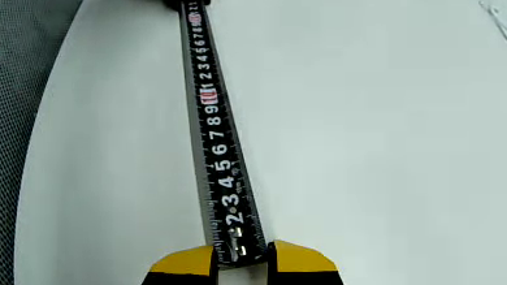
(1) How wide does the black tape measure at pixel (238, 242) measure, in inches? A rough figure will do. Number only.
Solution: 1
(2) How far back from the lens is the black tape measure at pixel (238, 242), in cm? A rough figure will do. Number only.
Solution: 12
